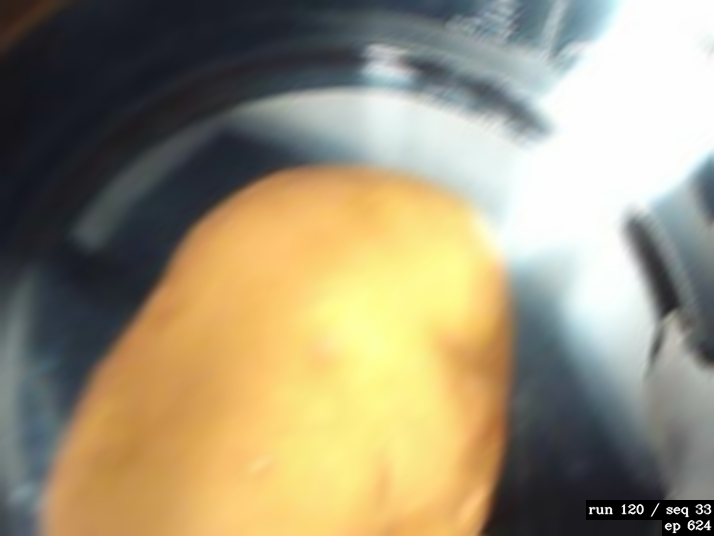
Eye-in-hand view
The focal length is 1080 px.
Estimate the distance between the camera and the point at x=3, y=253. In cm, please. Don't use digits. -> twenty-one centimetres
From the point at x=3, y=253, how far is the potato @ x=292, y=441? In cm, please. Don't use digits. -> nine centimetres
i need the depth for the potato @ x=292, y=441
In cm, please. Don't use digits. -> fourteen centimetres
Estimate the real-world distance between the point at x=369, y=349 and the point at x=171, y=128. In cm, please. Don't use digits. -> nine centimetres
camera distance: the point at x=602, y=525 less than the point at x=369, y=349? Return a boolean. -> false
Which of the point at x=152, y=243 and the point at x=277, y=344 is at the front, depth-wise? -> the point at x=277, y=344
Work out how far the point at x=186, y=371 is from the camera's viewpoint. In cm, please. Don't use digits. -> fifteen centimetres
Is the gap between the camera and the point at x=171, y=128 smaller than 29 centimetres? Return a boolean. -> true
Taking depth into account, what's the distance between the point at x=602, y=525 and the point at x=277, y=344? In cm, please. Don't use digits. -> eight centimetres
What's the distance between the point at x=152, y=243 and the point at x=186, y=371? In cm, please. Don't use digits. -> seven centimetres
